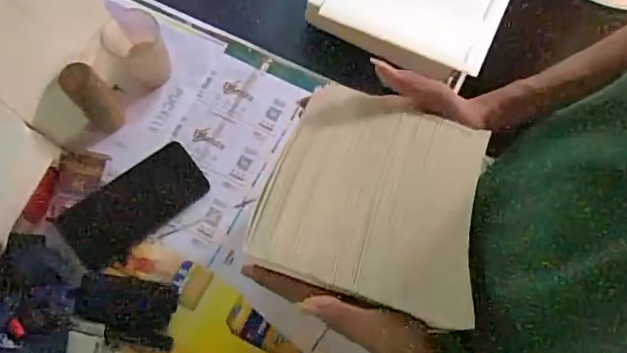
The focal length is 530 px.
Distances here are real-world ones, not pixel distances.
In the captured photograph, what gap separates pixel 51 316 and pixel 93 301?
4.8 cm

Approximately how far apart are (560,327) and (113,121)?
0.561 m

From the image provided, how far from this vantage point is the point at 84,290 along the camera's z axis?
626 mm

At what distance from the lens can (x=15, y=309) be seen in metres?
0.612

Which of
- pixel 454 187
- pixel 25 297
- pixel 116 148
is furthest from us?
pixel 116 148

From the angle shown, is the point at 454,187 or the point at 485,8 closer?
the point at 454,187

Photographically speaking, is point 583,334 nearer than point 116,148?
Yes

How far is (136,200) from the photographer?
2.177ft

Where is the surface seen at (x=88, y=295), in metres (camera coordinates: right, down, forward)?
(-0.263, 0.140, 0.625)

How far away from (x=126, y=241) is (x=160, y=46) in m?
0.255

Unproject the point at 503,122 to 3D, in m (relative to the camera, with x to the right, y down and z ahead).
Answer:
(0.166, -0.047, 0.466)

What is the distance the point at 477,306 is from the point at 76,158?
508mm

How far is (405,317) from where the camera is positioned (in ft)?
1.370

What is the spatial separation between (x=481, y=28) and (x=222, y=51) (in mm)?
345

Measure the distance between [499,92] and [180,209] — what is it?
0.398 metres

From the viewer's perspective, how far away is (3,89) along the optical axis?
0.549m

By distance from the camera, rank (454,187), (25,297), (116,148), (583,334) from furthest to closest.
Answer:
(116,148), (25,297), (454,187), (583,334)

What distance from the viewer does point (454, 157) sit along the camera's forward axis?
0.448 m

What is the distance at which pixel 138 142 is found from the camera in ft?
2.254

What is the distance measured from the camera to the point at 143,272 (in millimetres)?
641

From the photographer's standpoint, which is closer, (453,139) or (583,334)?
(583,334)

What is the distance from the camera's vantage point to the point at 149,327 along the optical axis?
620mm

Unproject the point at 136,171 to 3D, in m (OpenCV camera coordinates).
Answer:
(-0.222, -0.007, 0.669)
